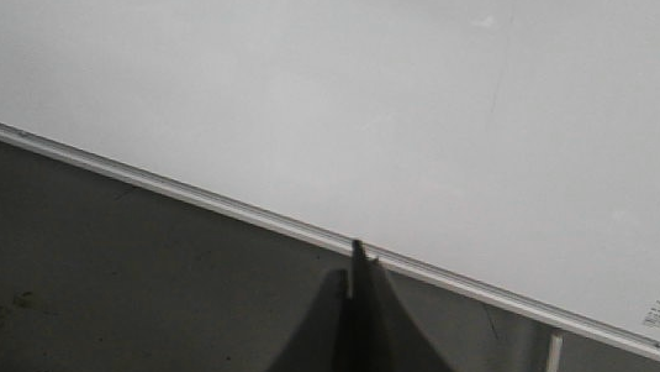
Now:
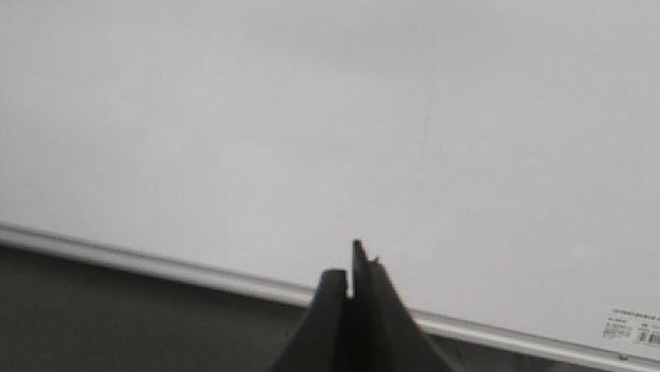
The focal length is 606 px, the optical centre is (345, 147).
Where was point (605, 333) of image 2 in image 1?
[645, 321]
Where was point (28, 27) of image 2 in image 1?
out of view
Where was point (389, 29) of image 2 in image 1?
[466, 1]
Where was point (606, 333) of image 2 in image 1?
[646, 321]
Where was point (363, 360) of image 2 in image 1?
on the gripper
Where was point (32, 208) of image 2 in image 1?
[91, 139]
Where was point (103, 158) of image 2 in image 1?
[162, 100]
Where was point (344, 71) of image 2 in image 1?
[414, 40]
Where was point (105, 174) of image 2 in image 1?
[163, 116]
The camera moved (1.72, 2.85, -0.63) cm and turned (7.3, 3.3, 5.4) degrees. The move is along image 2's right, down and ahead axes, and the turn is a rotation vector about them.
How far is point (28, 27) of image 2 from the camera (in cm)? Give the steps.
Same point in image 1: out of view, so can't triangulate
Depth by eye: about 41.7 cm
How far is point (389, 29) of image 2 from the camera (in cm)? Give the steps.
Same point in image 1: (466, 1)
Lens distortion: small
With the camera's turn undone = (466, 1) rotated by (-7.3, -3.3, -5.4) degrees = (418, 73)
Parallax in y = 73 - 29 = 44 px
Pixels from centre = 73 - 147 = -74 px
Depth = (focal length * move down - pixels from centre * move ahead) / parallax = (606 * 2.85 - (-74) * (-0.63)) / 44 = (1727.1 - 46.62) / 44 = 1680.48 / 44 = 38.2 cm
